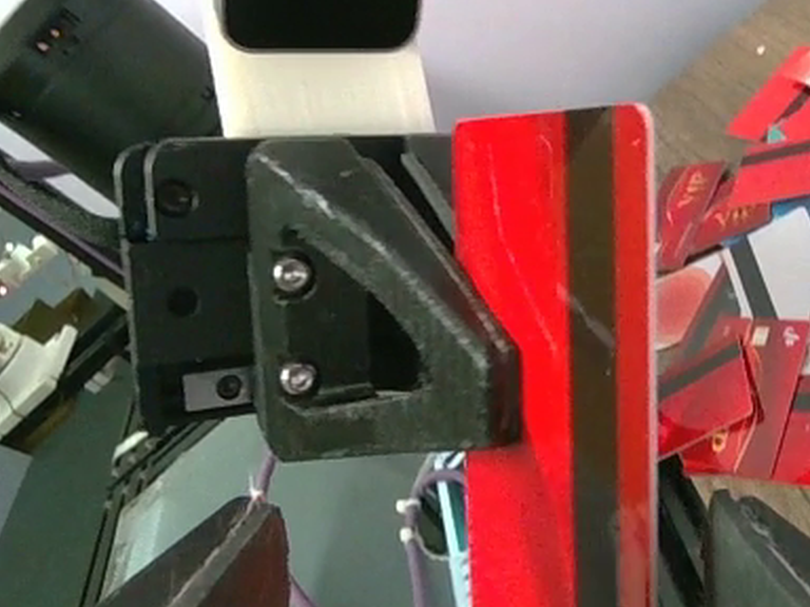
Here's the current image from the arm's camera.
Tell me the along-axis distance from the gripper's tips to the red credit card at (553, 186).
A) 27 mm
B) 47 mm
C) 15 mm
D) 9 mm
A) 27 mm
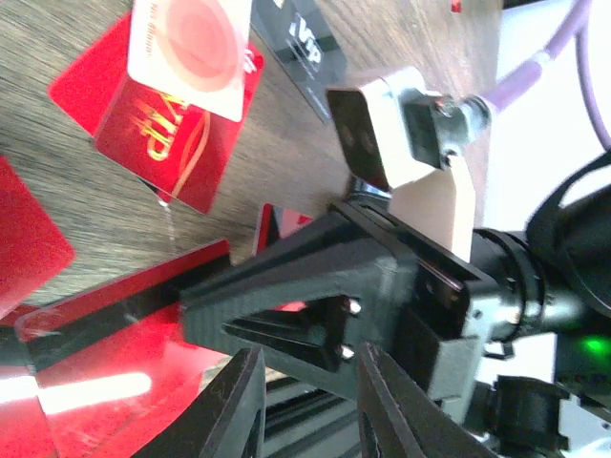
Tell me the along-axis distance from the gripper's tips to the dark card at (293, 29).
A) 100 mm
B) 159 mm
B) 159 mm
